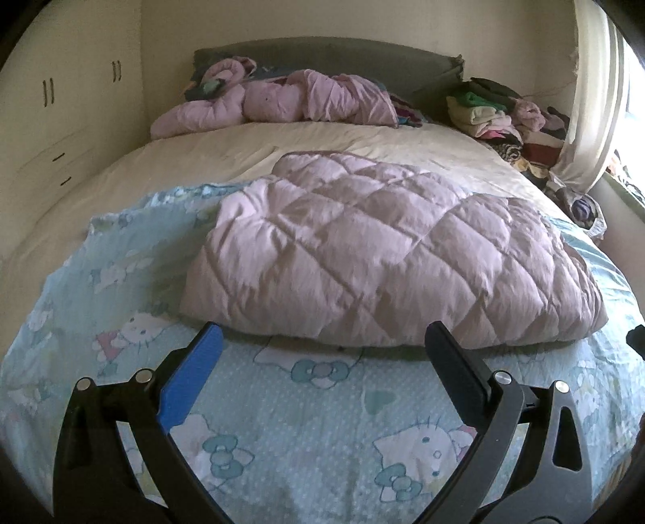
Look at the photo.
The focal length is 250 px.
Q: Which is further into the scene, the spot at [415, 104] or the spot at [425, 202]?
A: The spot at [415, 104].
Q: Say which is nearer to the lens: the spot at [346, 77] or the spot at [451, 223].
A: The spot at [451, 223].
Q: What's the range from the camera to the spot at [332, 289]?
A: Approx. 181 millimeters.
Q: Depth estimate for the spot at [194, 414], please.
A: Approx. 162 millimeters.
